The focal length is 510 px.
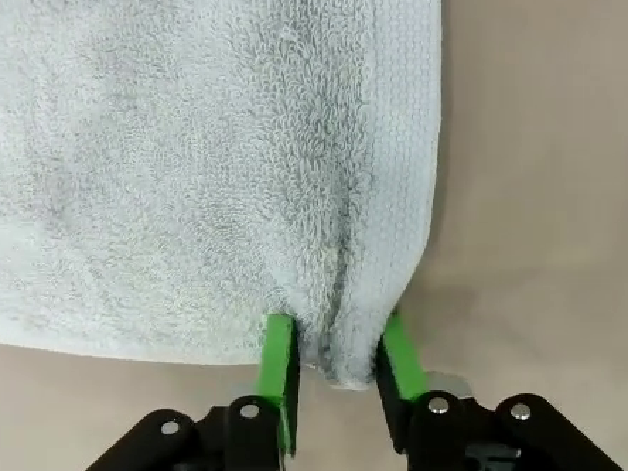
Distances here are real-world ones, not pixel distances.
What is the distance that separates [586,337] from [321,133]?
106 millimetres

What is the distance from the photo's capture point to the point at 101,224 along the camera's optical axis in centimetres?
15.2

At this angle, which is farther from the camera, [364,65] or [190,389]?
[190,389]

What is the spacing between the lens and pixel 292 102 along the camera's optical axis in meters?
0.13

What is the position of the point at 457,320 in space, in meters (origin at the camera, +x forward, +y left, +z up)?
(0.151, -0.043, -0.026)

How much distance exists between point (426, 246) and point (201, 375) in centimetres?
8.9

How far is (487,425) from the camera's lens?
0.337ft

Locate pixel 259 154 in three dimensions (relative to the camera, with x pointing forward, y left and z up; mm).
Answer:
(137, 15, 22)

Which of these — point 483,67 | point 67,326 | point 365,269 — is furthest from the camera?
point 67,326

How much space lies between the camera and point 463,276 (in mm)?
145

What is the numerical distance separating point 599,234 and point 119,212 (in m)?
0.14

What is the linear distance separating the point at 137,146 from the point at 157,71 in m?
0.02

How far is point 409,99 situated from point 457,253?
0.151ft

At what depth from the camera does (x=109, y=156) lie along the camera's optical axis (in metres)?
0.14

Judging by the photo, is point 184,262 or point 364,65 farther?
point 184,262

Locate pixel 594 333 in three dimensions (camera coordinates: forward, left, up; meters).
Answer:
(0.148, -0.091, -0.033)

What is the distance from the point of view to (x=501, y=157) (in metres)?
0.13

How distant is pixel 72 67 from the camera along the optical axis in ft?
0.43

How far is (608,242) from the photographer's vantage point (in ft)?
0.44

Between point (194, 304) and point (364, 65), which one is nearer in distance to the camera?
point (364, 65)

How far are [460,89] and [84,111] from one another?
10.6 centimetres

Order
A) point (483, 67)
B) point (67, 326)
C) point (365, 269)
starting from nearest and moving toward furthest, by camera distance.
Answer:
point (483, 67)
point (365, 269)
point (67, 326)

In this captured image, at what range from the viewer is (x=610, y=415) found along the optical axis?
161 mm
